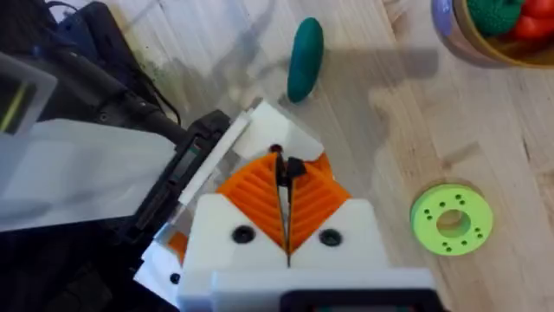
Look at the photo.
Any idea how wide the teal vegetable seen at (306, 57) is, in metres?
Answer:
0.033 m.
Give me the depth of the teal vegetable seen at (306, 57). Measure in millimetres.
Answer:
335 mm.
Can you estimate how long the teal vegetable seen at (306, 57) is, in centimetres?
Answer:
8.9 cm.
